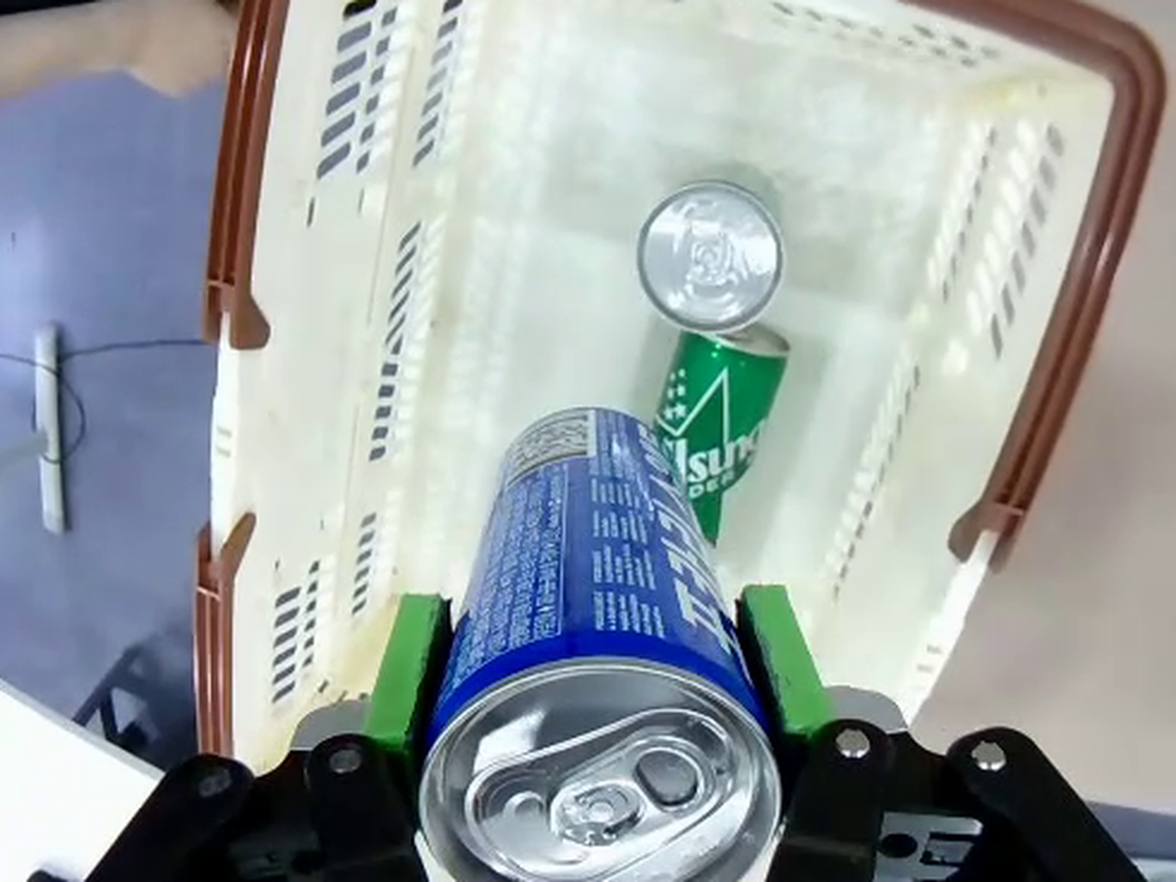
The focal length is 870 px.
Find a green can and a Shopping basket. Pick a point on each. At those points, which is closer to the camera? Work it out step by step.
Green can: at (719, 375), depth ≈ 38.4 cm
Shopping basket: at (1117, 171), depth ≈ 18.6 cm
Comparison: 18.6 < 38.4
Closer to the camera: Shopping basket
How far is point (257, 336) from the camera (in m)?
0.27
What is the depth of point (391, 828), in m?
0.09
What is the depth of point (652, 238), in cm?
29.2
